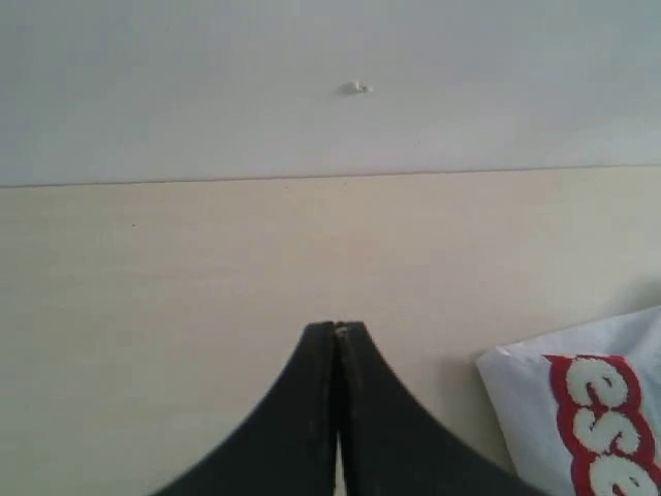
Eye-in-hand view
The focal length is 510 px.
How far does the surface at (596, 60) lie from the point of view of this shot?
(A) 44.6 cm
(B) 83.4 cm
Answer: (A)
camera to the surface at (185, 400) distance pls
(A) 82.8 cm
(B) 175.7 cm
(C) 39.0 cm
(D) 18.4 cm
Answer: (C)
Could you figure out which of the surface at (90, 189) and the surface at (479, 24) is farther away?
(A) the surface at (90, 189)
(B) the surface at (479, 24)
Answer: (A)
